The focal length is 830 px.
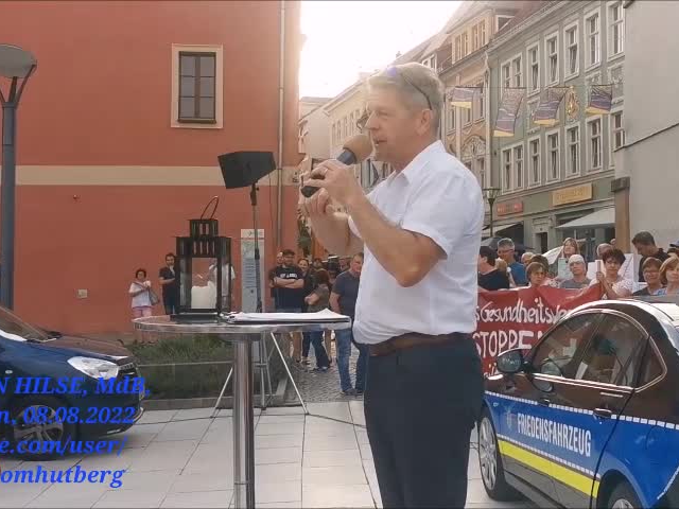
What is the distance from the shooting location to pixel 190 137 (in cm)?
1379

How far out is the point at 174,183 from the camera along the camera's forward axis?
13338mm

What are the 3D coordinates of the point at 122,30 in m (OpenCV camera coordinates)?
(-2.58, -2.66, 9.75)

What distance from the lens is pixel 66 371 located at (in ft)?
22.0

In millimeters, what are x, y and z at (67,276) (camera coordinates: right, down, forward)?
(-3724, 298, 11230)

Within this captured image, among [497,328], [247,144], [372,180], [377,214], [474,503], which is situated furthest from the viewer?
[247,144]

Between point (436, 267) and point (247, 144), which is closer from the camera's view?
point (436, 267)

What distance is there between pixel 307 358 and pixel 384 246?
11963 millimetres

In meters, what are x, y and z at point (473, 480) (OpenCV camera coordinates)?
(0.94, 1.58, 5.79)

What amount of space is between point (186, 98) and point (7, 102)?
6.19 meters

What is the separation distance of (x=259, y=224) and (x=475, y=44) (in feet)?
42.4

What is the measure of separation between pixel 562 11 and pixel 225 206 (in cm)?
1358

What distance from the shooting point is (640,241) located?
454 cm

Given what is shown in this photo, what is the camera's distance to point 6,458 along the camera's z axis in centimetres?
602

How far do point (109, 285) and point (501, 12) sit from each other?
21432 millimetres

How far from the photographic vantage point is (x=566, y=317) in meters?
4.64

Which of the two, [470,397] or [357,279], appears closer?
[470,397]

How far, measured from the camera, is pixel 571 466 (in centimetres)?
392

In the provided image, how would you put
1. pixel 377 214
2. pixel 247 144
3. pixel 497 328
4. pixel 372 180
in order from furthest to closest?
pixel 247 144
pixel 497 328
pixel 372 180
pixel 377 214

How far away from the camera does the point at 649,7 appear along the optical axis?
8.54 feet

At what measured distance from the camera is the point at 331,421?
834cm

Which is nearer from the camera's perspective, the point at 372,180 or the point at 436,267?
the point at 436,267

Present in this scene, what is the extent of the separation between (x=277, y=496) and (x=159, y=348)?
15.9 feet
